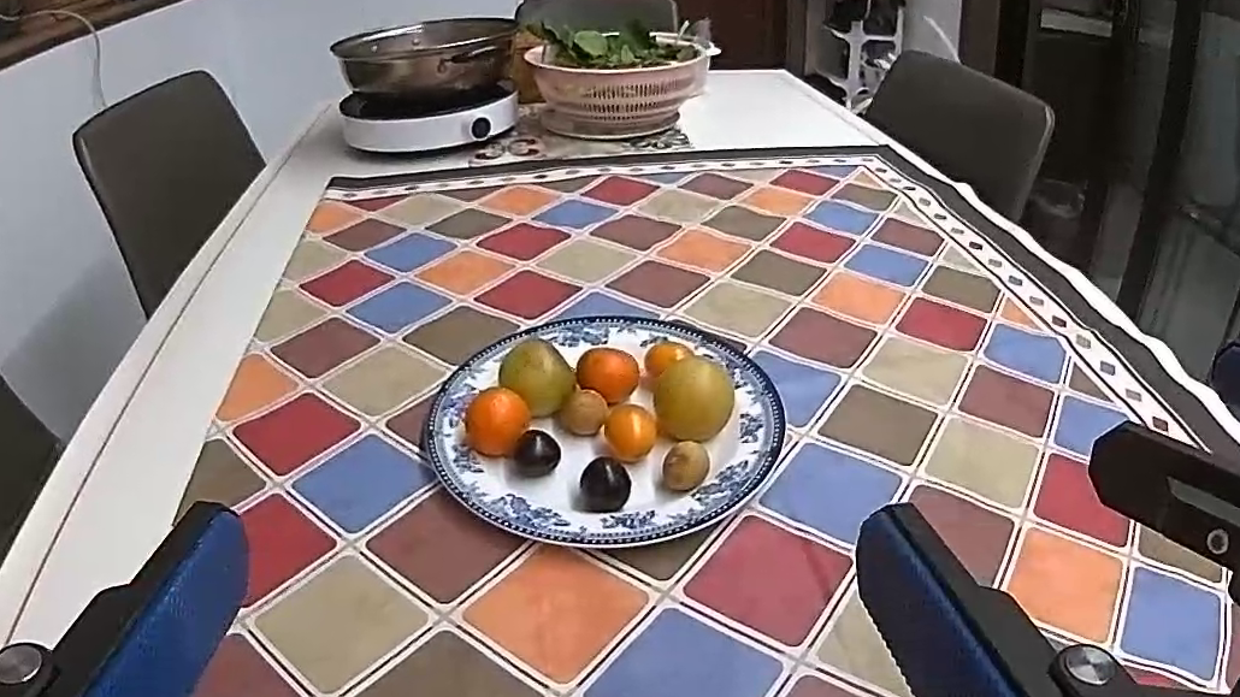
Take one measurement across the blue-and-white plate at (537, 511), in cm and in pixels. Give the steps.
True span ≈ 21.9 cm
Edge pixels: (424, 432), (784, 432)
Span in pixels = 784 − 424 = 360 px
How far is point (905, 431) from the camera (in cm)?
43.3
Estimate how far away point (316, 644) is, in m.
0.322
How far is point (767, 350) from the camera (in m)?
0.523
